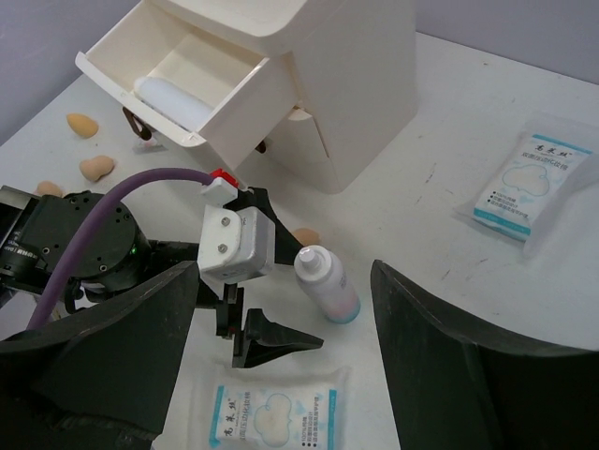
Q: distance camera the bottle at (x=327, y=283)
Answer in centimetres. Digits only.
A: 31.9
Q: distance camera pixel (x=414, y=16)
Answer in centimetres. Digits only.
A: 40.5
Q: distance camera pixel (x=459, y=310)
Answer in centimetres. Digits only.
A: 9.5
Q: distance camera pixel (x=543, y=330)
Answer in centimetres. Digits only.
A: 36.4
